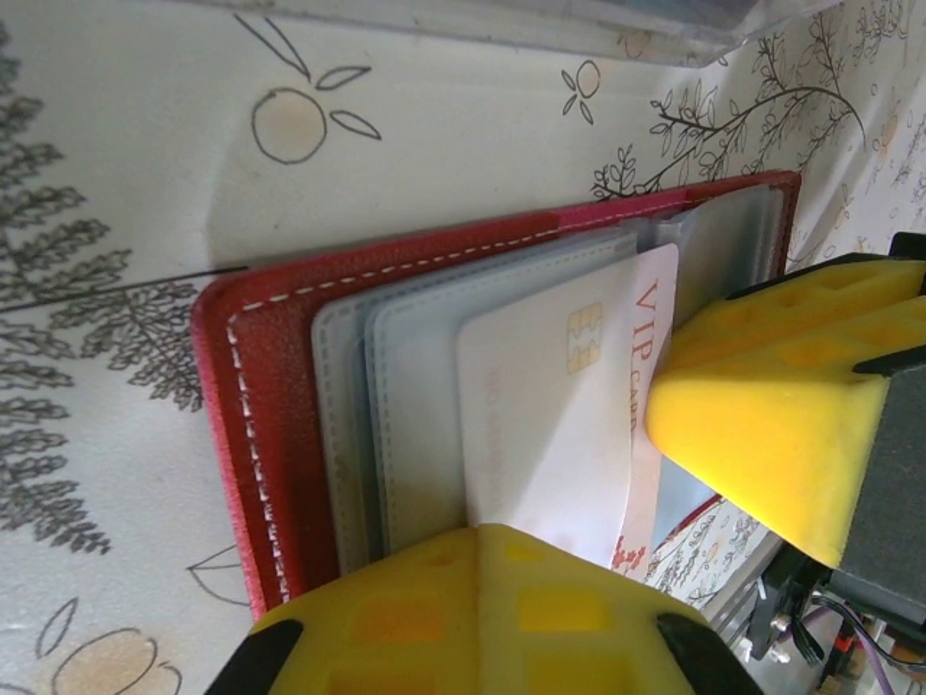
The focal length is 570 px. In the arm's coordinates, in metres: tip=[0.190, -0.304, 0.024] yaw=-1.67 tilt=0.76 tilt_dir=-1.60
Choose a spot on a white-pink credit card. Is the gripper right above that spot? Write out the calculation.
White-pink credit card: at (557, 390)
Spot straight below the gripper: (438, 524)
Gap right in the image ≈ 0.019 m
Gap up in the image ≈ 0.023 m
Image right, in the arm's axes = (cos(yaw), sin(yaw)) = (cos(-1.67), sin(-1.67)) = (-0.099, -0.995)
Image up, in the arm's axes = (-sin(yaw), cos(yaw)) = (0.995, -0.099)
Move = gap right × image right + gap up × image up = 0.019 × (-0.099, -0.995) + 0.023 × (0.995, -0.099) = (0.021, -0.021) m
Target = tip + move = (0.190, -0.304) + (0.021, -0.021) = (0.211, -0.325) m
Length of the move = √(0.021² + (-0.021)²) = 0.030 m
Lined up (within 0.02 m)? 0.030 ≥ 0.02, so no
